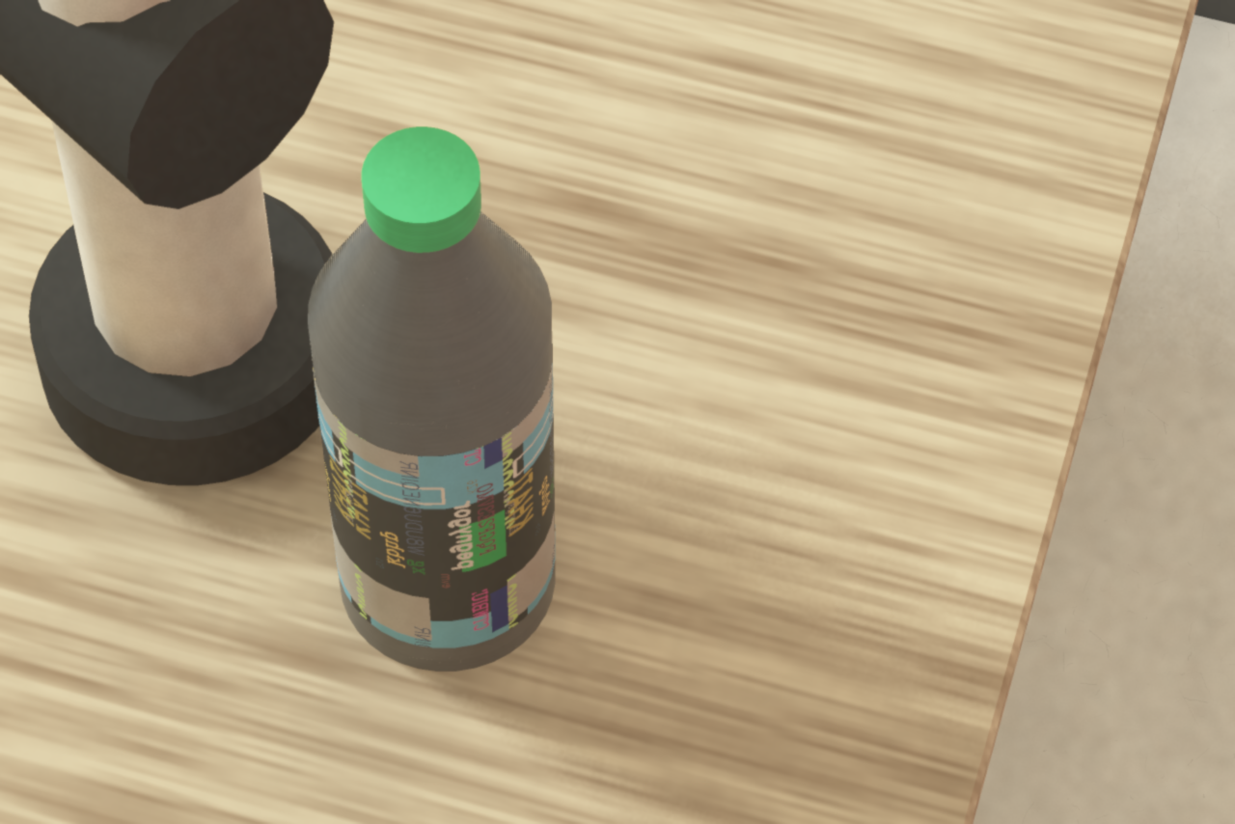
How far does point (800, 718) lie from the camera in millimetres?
1025

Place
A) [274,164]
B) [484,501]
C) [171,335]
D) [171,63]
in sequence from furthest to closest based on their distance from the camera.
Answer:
1. [274,164]
2. [171,335]
3. [484,501]
4. [171,63]

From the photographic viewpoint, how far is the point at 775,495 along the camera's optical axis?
3.496ft

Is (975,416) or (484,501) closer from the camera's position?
(484,501)

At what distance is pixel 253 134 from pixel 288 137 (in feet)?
0.62

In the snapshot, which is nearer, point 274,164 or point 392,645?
point 392,645

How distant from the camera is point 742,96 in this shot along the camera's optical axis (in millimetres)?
1147

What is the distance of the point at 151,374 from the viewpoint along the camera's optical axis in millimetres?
1045

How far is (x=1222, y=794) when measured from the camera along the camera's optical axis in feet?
6.20

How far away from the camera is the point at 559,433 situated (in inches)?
42.39

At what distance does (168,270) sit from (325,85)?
0.549ft

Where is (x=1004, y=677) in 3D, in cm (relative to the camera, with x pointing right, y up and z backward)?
(11.5, -7.9, -103.3)

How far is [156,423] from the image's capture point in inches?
40.84

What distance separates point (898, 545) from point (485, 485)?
0.17 meters

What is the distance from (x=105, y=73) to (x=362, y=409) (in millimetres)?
110

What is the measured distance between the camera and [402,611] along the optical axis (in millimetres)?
1005

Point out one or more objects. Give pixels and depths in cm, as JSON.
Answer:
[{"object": "bottle", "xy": [436, 413], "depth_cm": 91.0}]

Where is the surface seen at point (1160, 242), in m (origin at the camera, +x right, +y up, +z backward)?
(0.325, 0.102, -2.084)
